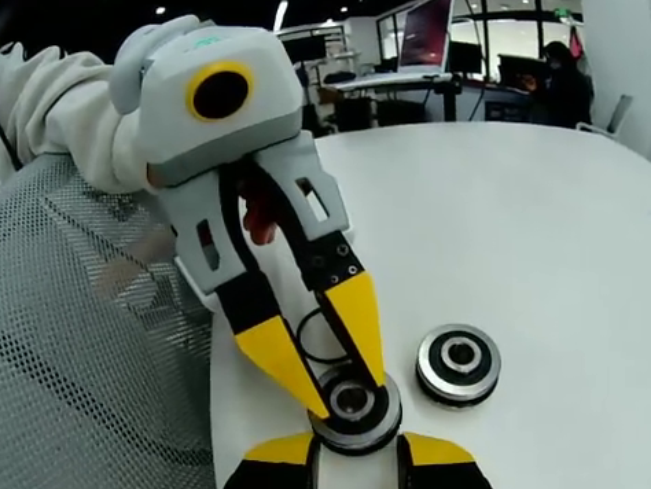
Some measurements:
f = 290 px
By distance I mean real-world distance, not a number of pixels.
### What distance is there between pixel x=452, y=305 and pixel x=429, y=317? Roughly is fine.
Approximately 2cm

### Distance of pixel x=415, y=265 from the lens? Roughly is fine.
Approximately 20cm

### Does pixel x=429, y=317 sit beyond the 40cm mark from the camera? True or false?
False

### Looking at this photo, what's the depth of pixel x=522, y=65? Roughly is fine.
Approximately 154cm

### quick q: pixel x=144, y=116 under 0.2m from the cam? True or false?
True

